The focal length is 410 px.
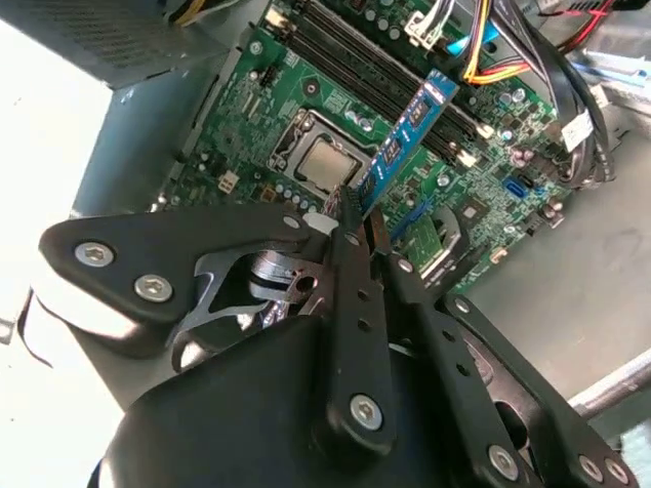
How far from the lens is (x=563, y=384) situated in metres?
0.214

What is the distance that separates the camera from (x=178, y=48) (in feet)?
0.700

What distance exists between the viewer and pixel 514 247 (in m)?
0.320

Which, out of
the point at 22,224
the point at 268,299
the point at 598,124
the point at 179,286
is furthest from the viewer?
the point at 598,124

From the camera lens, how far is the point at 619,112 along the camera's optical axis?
0.239 metres

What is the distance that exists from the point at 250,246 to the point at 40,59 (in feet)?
0.350

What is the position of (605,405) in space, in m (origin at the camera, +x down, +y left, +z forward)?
(0.072, -0.124, 0.179)

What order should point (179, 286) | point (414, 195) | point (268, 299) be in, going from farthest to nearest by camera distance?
point (414, 195) → point (268, 299) → point (179, 286)

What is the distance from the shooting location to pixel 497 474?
65 mm

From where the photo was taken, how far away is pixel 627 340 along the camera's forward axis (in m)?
0.205

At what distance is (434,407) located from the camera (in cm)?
8.0

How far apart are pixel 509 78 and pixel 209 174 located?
0.218 meters

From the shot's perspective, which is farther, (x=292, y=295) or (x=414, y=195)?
(x=414, y=195)

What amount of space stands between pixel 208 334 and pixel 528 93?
0.832ft

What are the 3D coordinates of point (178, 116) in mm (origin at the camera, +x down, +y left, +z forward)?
(-78, 89, 246)

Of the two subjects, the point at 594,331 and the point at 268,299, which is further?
the point at 594,331

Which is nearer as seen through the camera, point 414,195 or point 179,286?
point 179,286

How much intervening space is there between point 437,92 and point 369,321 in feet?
0.305

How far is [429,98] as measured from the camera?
0.145 meters

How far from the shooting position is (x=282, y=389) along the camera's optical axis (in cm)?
7.1

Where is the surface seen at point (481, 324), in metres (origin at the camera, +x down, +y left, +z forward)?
(0.023, -0.045, 0.117)

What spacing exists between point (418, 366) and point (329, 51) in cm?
22.0

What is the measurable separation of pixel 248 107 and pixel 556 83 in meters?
0.186
